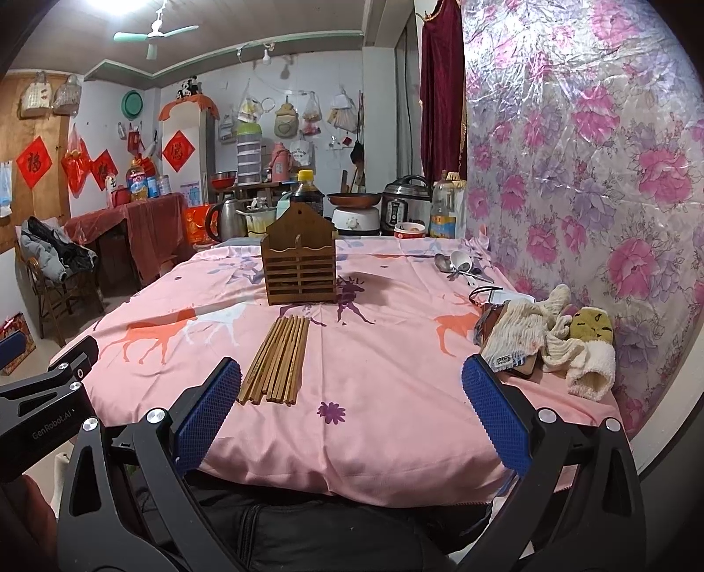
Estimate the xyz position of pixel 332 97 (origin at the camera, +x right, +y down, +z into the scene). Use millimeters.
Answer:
(-207, -1879, 2297)

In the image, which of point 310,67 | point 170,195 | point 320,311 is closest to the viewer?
point 320,311

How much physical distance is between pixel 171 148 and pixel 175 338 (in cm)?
273.5

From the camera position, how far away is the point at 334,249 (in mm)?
518

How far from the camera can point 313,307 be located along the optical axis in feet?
1.709

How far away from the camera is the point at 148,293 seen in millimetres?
579

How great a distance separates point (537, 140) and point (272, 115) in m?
2.677

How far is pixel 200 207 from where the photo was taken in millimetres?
2065

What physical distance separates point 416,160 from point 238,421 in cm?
252.5

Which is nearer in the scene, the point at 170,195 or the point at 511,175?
the point at 511,175

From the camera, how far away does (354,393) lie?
316 millimetres

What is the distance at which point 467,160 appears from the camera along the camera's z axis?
83.1 cm

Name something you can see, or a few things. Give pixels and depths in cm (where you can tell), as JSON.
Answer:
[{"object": "floral wall", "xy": [594, 154]}, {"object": "pink tablecloth", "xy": [374, 374], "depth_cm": 34.9}, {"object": "slatted wooden utensil holder", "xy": [300, 264], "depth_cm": 52.2}]

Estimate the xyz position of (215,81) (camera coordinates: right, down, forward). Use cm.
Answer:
(-155.3, -226.4, 213.9)

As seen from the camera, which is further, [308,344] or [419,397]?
[308,344]

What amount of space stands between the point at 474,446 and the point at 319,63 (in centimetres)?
315.4

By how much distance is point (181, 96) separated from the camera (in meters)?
1.908

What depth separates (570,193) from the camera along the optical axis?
391 mm
